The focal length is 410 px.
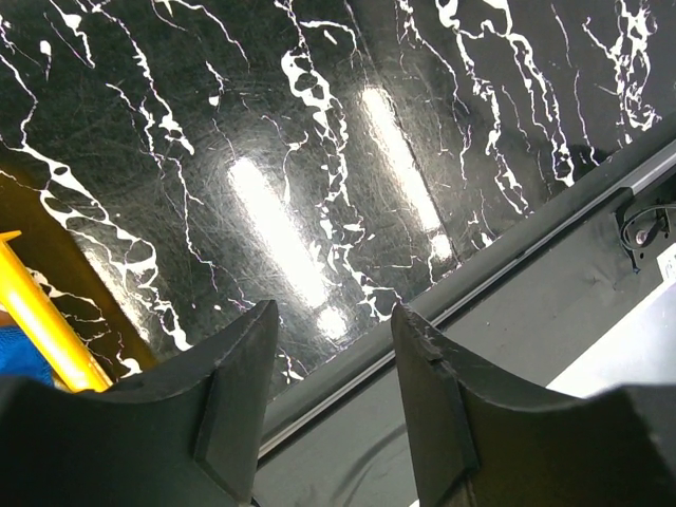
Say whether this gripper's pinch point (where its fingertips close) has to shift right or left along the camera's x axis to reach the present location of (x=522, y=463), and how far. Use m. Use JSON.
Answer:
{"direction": "right", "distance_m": 0.025}

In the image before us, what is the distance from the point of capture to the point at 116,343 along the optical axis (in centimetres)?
25.6

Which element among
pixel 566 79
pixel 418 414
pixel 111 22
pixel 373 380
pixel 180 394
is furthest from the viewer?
pixel 566 79

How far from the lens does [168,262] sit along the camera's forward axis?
26.0cm

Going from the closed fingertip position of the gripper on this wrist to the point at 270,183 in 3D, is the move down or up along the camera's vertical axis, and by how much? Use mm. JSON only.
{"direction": "up", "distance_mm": 69}

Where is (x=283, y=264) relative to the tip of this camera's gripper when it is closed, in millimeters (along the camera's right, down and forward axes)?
(-37, -14, 139)

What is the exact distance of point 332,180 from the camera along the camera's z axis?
29.3 centimetres

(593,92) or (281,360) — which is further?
(593,92)

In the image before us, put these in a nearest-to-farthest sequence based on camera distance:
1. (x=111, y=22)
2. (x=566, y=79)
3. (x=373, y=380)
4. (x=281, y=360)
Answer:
(x=111, y=22), (x=281, y=360), (x=373, y=380), (x=566, y=79)

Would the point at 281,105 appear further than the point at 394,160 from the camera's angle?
No

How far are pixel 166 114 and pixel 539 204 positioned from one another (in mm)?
310

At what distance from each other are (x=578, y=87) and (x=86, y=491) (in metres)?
0.438

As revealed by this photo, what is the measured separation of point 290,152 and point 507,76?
0.196 m

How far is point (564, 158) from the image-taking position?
0.370 meters

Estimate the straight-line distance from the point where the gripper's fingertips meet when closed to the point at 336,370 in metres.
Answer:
0.179

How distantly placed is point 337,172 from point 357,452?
0.219m

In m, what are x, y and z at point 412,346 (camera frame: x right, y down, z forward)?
(0.019, 0.024, 0.109)

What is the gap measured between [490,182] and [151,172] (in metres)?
0.259

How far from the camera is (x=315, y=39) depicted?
274 mm

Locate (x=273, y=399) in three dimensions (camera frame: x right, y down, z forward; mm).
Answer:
(-48, 104, 299)

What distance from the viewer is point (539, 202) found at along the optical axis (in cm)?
36.6

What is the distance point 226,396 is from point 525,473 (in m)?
0.058

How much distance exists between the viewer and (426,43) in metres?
0.305

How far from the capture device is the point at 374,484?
13.21 inches

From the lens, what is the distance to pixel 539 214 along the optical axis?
14.50 inches

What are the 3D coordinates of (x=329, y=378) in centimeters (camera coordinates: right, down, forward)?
(-0.8, 9.2, 31.4)
